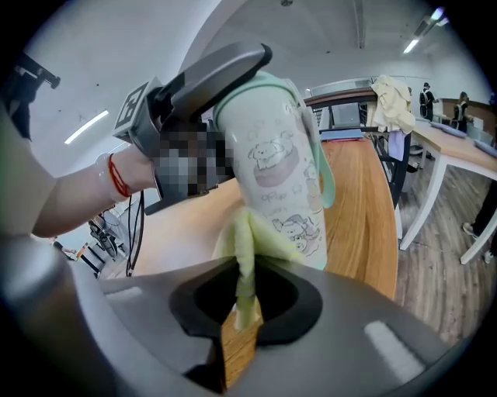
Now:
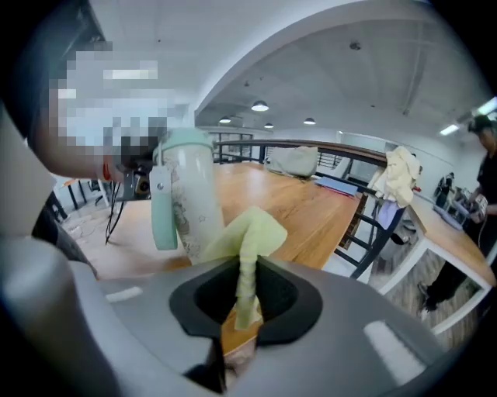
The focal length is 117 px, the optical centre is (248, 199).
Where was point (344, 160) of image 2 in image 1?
[324, 111]
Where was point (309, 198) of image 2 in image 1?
[327, 156]
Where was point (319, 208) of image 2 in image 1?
[344, 160]
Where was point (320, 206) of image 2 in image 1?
[343, 158]
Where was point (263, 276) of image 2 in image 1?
on the gripper
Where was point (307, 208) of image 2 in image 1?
[333, 165]
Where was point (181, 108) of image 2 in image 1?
hidden
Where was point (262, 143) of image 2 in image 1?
hidden
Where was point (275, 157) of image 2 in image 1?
hidden
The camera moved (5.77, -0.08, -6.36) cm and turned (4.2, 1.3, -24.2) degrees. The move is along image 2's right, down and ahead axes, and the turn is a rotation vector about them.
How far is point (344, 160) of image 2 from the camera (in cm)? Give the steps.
Match in image 1: (324, 111)
Lens distortion: too large to triangulate
Depth ≈ 394.9 cm
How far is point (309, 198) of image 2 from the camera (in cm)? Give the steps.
Match in image 1: (327, 156)
Lens distortion: too large to triangulate
Depth ≈ 41.6 cm
